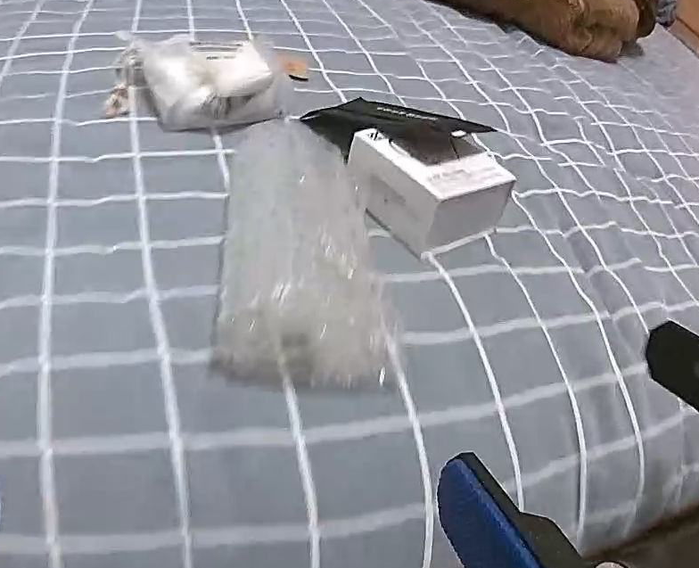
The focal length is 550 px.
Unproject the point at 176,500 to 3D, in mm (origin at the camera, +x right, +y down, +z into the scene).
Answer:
(-59, 78, 178)

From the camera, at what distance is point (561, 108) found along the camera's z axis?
49.8 centimetres

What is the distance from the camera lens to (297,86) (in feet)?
1.26

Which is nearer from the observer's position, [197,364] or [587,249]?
[197,364]

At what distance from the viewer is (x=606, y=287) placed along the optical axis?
329mm

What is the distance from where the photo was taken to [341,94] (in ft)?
1.28

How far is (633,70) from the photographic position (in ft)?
2.30

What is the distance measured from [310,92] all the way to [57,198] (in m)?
0.20

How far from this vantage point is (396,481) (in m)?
0.21

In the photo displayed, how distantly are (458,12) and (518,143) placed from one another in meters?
0.32

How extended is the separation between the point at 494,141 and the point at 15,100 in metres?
0.35

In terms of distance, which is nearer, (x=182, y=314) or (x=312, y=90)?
(x=182, y=314)

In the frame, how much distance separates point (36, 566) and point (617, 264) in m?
0.38

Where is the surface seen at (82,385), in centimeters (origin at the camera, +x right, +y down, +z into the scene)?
(-10.2, 3.9, 19.0)

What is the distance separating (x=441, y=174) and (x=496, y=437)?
13.6cm

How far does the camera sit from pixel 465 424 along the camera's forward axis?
0.23 meters

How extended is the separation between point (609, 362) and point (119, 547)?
0.867 ft

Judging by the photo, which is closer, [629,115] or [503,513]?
[503,513]

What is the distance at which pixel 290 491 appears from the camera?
0.632ft

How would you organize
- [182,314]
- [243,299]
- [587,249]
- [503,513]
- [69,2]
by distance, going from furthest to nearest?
[69,2]
[587,249]
[182,314]
[243,299]
[503,513]

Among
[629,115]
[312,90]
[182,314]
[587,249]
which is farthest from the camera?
[629,115]

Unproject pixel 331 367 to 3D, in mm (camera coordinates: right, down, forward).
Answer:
(-7, 33, 219)

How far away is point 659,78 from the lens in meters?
0.74
